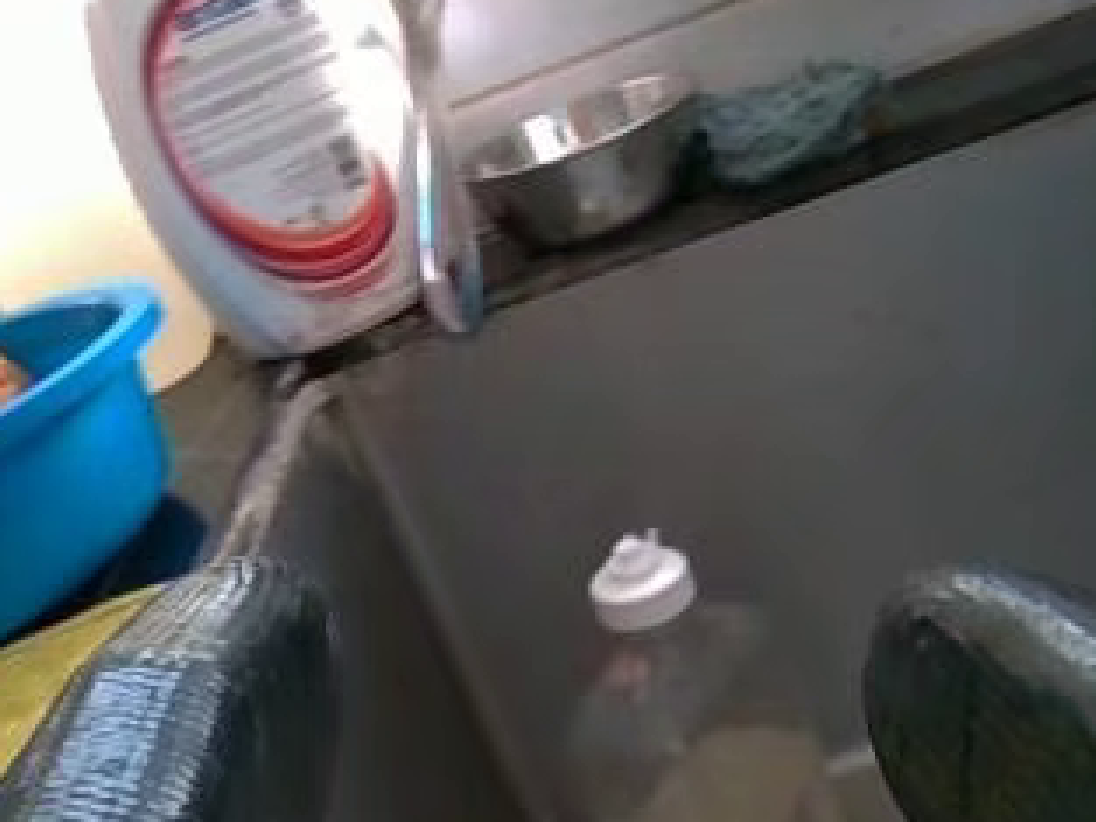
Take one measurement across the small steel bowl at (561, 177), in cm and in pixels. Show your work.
Physical size ≈ 7.3 cm
Opposite edges: (485, 207), (694, 127)
Size in pixels = sqrt((694 - 485)^2 + (207 - 127)^2) = 224 px
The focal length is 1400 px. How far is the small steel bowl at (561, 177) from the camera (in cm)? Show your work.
Depth = focal length * physical size / size in pixels = 1400 * 7.3 / 224 = 45.6 cm
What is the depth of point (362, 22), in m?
0.452
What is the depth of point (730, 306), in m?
0.460
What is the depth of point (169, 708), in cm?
7.0
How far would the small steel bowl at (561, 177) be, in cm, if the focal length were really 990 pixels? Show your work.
Depth = focal length * physical size / size in pixels = 990 * 7.3 / 224 = 32.3 cm
